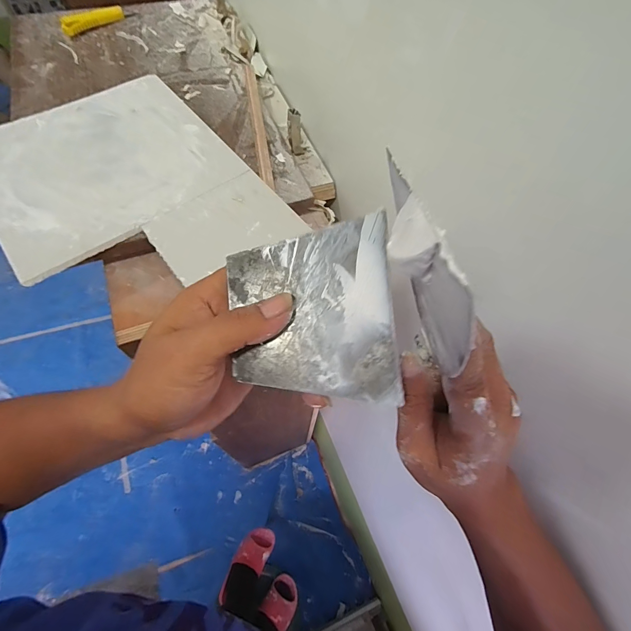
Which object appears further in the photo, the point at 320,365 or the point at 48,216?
the point at 48,216

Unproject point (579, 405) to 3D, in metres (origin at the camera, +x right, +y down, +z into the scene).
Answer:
(0.232, 0.079, 0.306)

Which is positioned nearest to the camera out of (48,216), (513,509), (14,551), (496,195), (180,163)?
(513,509)

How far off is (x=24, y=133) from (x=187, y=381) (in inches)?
22.77

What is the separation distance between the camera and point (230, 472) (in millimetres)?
1695

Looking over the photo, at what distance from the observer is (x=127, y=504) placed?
5.436 feet

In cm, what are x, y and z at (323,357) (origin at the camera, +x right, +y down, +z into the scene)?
(0.5, 2.5, 20.1)

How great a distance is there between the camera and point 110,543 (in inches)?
62.78

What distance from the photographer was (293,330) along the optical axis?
8.06 inches

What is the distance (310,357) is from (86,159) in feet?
1.643

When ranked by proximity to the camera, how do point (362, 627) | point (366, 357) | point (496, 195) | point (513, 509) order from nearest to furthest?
1. point (366, 357)
2. point (513, 509)
3. point (496, 195)
4. point (362, 627)

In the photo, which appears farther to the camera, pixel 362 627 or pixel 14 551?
pixel 14 551

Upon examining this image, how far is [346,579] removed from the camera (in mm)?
1485

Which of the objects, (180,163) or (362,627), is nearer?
(180,163)

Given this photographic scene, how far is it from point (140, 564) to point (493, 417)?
1872mm

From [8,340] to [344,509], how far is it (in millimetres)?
2192

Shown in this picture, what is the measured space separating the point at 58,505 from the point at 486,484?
204.6 centimetres

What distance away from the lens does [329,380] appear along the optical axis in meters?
0.200

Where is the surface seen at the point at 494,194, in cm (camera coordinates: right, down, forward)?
(19.4, -13.1, 37.7)

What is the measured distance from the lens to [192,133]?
1.745 feet

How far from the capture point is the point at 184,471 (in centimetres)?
171.7

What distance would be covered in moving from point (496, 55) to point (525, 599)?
0.454 metres

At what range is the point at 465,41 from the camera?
315mm
